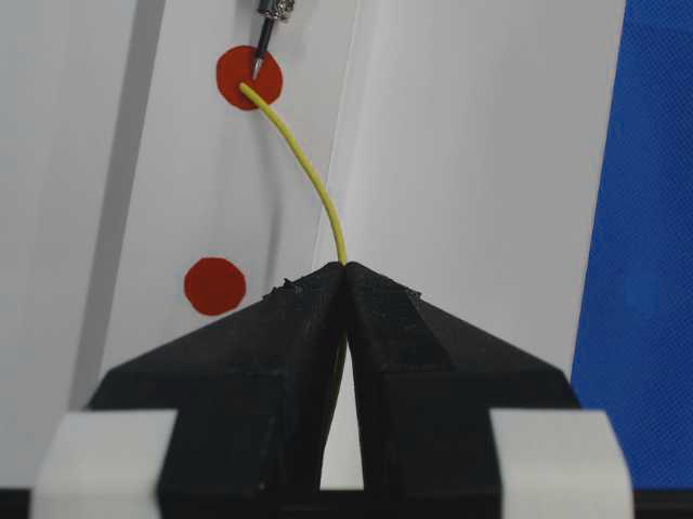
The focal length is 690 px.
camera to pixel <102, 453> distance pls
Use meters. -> 0.06m.
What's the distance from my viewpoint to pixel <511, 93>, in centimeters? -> Roughly 22cm.
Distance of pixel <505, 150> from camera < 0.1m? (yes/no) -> No.
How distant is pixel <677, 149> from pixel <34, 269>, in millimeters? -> 204mm or so.
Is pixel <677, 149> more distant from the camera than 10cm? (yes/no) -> Yes.
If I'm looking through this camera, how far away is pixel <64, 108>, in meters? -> Roughly 0.21m.
